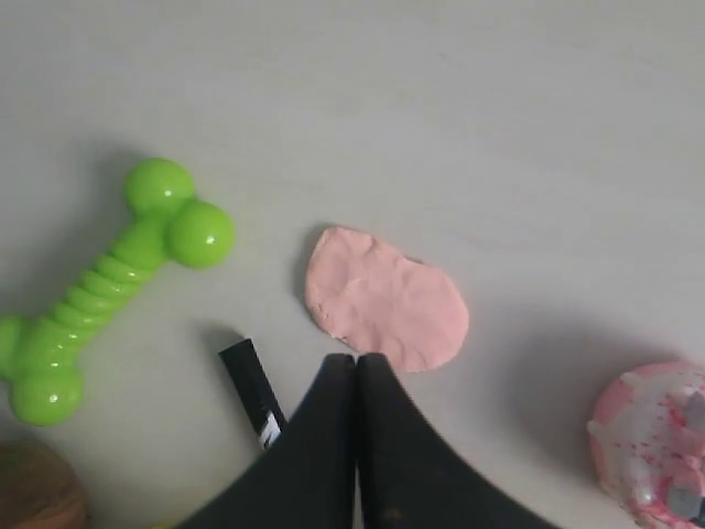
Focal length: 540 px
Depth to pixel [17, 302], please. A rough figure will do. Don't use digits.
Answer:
Eleven inches.
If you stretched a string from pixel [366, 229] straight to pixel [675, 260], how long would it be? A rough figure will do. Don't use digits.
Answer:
Five inches.
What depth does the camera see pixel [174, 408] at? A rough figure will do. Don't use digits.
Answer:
Ten inches.
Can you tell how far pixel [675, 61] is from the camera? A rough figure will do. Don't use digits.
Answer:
Ten inches.
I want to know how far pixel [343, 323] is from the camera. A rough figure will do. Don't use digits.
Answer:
Ten inches.
